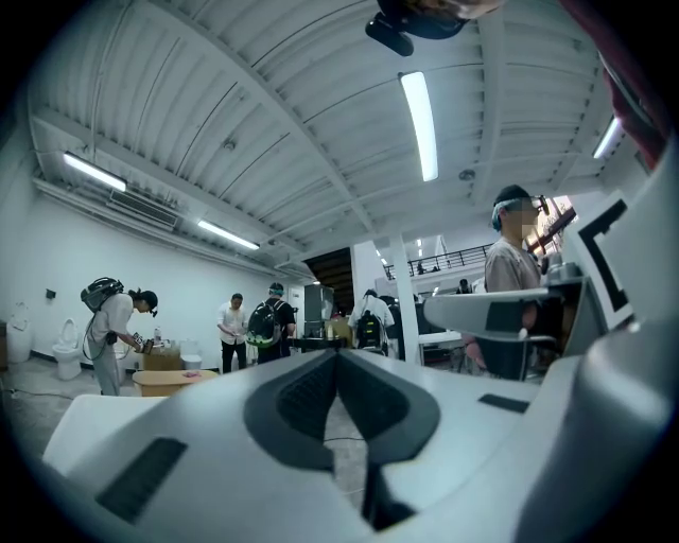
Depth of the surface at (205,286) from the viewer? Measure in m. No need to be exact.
2.79 m
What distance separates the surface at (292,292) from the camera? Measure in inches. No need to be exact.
194 in
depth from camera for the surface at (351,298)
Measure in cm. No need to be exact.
436 cm
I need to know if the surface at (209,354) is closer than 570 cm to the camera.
yes
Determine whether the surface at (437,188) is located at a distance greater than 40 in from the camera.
yes
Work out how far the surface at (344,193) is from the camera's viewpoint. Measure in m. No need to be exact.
1.94 m
